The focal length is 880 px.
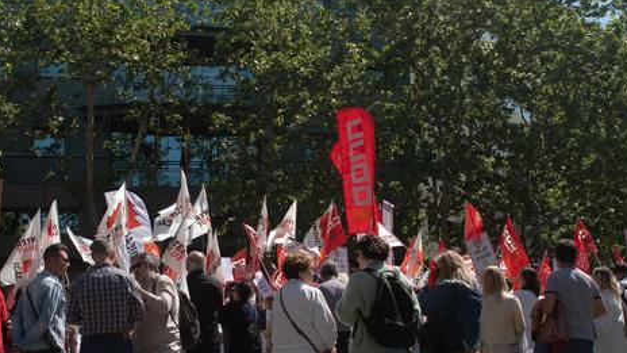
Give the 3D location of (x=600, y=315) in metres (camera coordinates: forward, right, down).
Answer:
(8.62, 2.67, 1.30)

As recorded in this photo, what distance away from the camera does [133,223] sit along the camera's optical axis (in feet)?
38.3

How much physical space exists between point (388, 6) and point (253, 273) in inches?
572

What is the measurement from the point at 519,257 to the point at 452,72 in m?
12.2

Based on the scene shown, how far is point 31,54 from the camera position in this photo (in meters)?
26.0

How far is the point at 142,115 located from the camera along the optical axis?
27727 mm

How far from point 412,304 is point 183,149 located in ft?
80.7

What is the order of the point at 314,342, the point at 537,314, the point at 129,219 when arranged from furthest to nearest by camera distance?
1. the point at 129,219
2. the point at 537,314
3. the point at 314,342

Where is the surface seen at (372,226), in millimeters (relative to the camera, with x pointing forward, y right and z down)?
(11030, 715, 614)

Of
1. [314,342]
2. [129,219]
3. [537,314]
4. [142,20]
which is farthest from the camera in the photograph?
[142,20]

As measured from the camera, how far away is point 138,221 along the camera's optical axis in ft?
38.5

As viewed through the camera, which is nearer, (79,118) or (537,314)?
(537,314)

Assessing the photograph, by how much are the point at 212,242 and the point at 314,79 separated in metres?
13.3

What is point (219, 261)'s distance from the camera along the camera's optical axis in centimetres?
1331

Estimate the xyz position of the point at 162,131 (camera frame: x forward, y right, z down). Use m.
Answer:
(32.64, -5.67, -1.67)

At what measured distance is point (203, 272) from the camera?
10107 mm

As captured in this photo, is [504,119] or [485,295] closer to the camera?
[485,295]

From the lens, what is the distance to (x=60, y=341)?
782 cm

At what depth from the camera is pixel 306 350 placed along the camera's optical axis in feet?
23.1

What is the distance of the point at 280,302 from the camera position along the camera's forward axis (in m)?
7.10

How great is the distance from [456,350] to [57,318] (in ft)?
11.5

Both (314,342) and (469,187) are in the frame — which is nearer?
(314,342)

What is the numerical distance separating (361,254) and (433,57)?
795 inches
